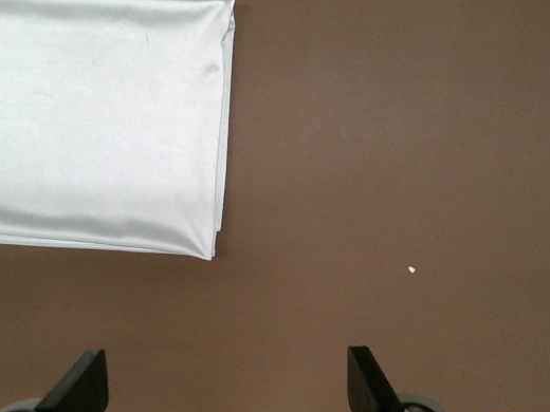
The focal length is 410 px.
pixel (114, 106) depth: 54.7 cm
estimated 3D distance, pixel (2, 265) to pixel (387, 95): 59.9 cm
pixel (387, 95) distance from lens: 57.0 cm
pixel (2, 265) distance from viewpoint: 57.0 cm
